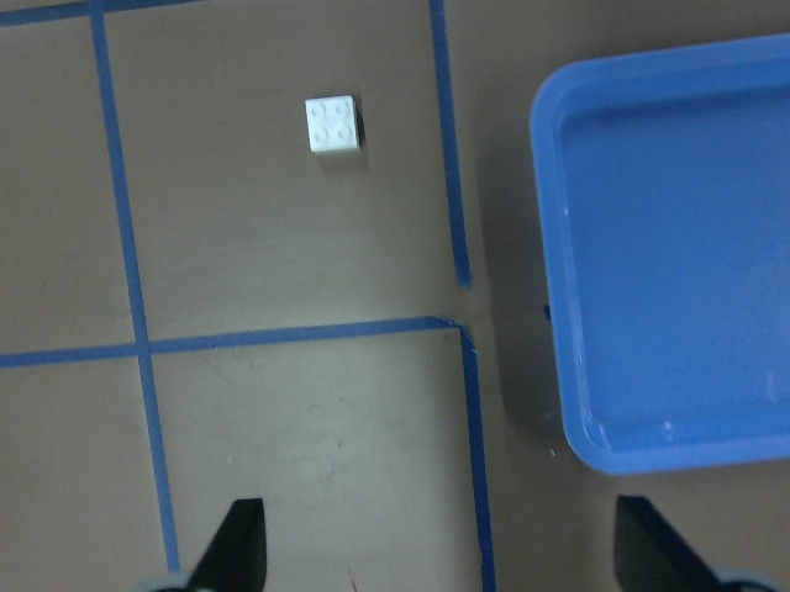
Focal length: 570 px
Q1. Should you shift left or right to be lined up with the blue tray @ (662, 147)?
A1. Right.

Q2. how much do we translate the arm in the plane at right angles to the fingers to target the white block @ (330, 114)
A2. Left: 6 cm / up: 16 cm.

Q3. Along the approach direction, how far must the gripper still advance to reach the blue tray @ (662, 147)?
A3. 25 cm.

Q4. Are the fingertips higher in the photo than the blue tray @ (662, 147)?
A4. No.

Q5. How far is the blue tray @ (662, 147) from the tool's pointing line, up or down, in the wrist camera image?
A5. Up: 13 cm.

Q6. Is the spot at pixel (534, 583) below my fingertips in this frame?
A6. Yes.

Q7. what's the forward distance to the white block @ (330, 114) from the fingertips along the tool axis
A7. 25 cm.

